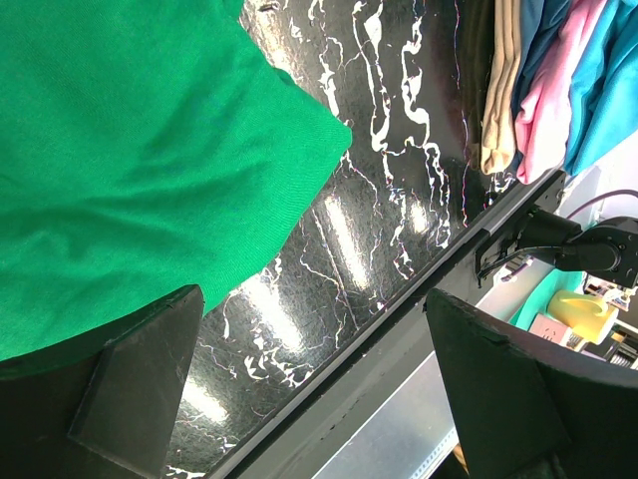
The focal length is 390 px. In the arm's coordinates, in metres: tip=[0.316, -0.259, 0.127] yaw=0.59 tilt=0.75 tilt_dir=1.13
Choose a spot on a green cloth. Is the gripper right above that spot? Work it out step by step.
Green cloth: pixel (164, 159)
Where the gripper would land: (233, 230)
Gap right in the picture ~ -0.023 m
Gap up in the picture ~ 0.039 m
Picture right, in the arm's axes = (cos(yaw), sin(yaw)) = (cos(0.59), sin(0.59)) = (0.831, 0.556)
Picture up, in the arm's axes = (-sin(yaw), cos(yaw)) = (-0.556, 0.831)
Move = gap right * picture right + gap up * picture up = -0.023 * (0.831, 0.556) + 0.039 * (-0.556, 0.831) = (-0.041, 0.020) m
New position = tip + move = (0.316, -0.259) + (-0.041, 0.020) = (0.275, -0.239) m
Distance to move = sqrt((-0.041)**2 + 0.020**2) = 0.046 m
Lined up (within 0.02 m)? 0.046 >= 0.02, so no
